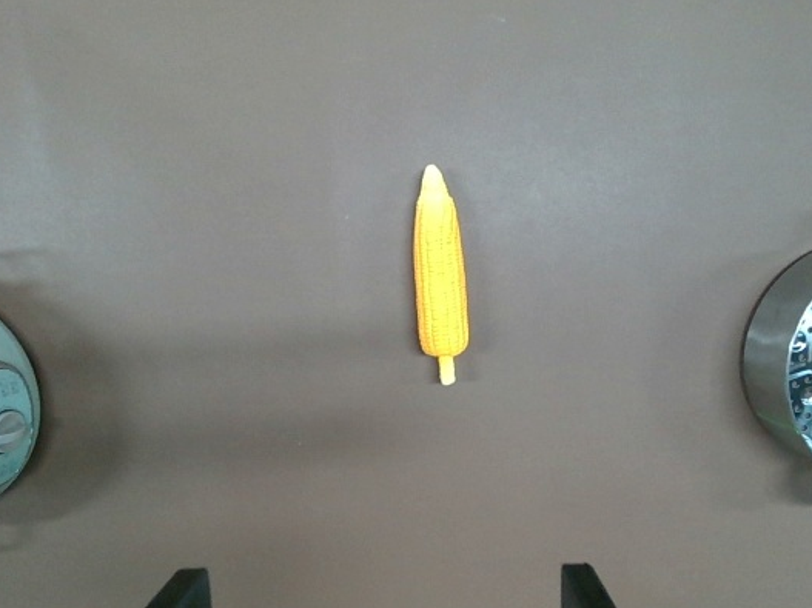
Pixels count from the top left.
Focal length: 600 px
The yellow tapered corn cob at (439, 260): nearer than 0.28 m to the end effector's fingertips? No.
